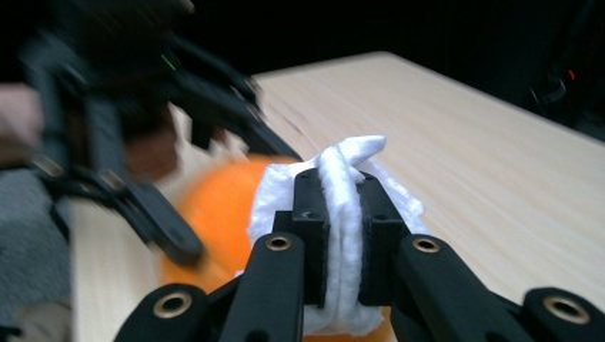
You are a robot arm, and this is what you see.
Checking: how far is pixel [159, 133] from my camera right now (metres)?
0.19
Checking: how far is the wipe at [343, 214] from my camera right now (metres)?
0.08
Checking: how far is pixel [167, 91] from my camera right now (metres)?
0.17
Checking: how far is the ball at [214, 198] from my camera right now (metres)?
0.12
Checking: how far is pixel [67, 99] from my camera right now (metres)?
0.14
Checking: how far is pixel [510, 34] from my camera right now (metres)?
1.38
